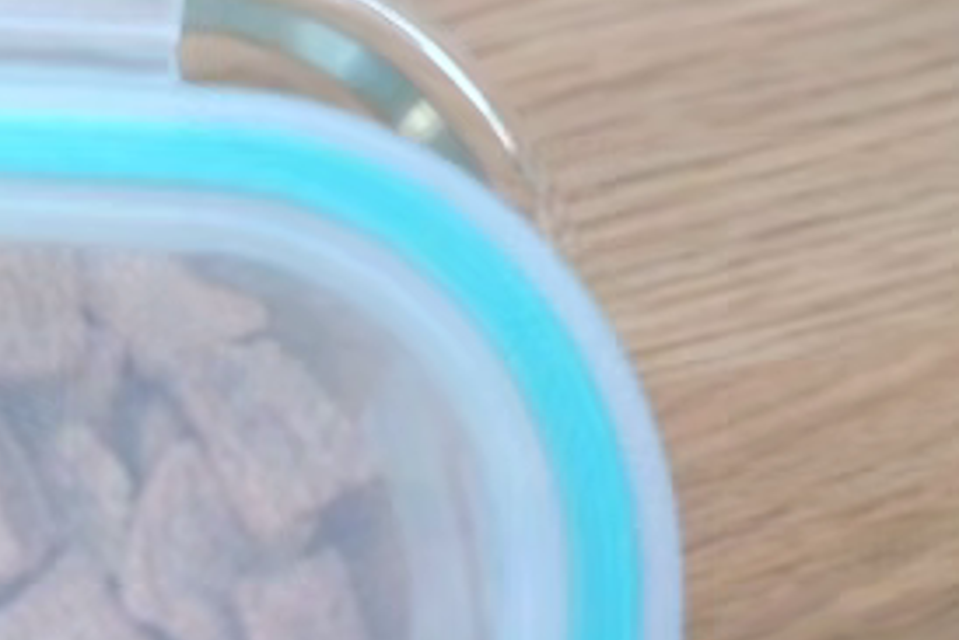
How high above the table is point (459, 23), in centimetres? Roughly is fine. 0 cm
